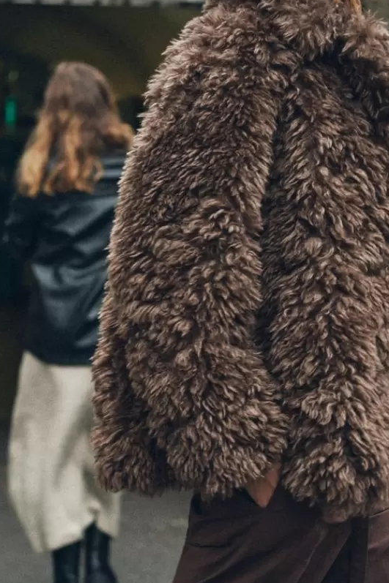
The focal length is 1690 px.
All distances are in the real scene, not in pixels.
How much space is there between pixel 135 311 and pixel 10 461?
138 inches

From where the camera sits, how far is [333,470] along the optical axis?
2634mm

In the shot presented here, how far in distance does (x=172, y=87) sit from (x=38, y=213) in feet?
11.2

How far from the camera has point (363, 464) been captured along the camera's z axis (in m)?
2.66

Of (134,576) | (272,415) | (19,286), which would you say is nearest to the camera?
(272,415)

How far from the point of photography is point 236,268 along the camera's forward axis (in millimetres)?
2627

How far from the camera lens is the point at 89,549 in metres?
6.19

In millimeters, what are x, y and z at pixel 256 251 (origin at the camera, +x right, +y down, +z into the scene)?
(98, -62, 2657)

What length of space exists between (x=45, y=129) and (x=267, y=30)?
340 centimetres

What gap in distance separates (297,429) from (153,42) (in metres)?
12.5

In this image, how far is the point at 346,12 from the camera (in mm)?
2762

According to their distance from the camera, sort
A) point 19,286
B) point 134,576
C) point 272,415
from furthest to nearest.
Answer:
point 19,286 > point 134,576 > point 272,415

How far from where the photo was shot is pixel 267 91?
2.68m

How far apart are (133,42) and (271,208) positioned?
43.8ft

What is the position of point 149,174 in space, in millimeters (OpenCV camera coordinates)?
(-72, -188, 2726)

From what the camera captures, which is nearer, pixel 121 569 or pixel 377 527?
pixel 377 527

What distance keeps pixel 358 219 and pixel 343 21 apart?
12.9 inches

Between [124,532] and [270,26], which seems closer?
[270,26]

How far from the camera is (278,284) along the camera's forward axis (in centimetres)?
268

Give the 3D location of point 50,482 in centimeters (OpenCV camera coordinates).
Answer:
(-51, 68, 604)

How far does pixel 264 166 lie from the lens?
2649 mm

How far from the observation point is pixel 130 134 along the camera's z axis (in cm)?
596
